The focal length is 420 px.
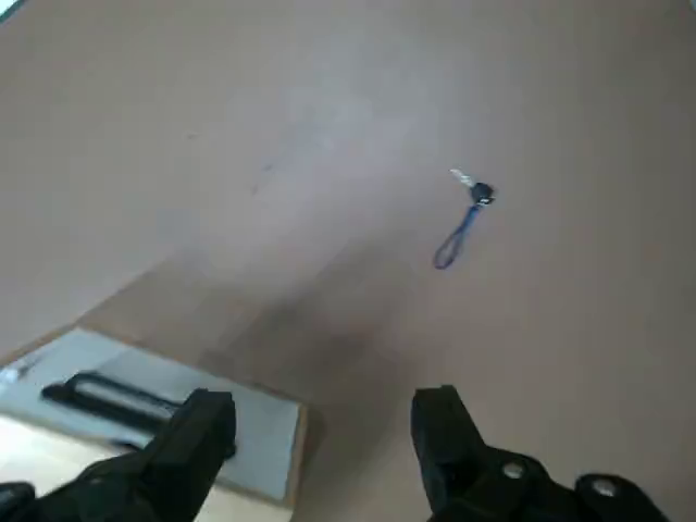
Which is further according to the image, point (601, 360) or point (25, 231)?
point (601, 360)

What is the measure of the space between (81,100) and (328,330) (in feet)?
1.422

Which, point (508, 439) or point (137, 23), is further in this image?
point (508, 439)

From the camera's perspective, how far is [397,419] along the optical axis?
619mm

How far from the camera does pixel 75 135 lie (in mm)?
531

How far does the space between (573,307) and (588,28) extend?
0.362m

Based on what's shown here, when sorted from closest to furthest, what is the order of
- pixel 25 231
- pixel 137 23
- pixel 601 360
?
pixel 137 23
pixel 25 231
pixel 601 360

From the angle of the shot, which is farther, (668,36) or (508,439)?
(508,439)

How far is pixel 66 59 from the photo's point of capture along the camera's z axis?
0.513 m

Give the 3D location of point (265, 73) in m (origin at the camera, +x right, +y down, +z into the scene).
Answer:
(-0.107, -0.240, 0.522)

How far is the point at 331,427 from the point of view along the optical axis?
0.619 meters

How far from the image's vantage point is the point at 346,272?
22.61 inches

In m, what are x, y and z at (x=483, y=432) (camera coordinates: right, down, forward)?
(0.197, 0.250, 0.627)

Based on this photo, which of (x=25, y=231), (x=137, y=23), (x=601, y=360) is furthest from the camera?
(x=601, y=360)

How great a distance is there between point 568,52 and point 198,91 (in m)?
0.467

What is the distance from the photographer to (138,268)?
1.859 feet

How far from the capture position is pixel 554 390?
0.616 metres

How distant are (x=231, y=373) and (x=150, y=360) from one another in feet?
0.355

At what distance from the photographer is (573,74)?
0.530 metres

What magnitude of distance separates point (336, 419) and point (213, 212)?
342mm

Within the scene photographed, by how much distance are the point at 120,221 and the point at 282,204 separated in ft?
0.709

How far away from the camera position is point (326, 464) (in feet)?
2.070

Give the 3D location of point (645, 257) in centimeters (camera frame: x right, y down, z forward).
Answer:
(40.9, -1.2, 58.0)
